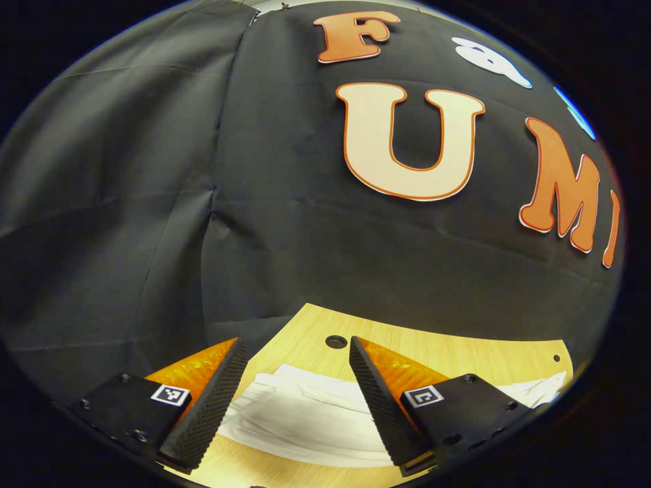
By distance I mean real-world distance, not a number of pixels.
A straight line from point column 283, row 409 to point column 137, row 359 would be 0.450m long.
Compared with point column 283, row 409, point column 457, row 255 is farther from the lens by 0.165m.
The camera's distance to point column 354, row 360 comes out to 0.125m.
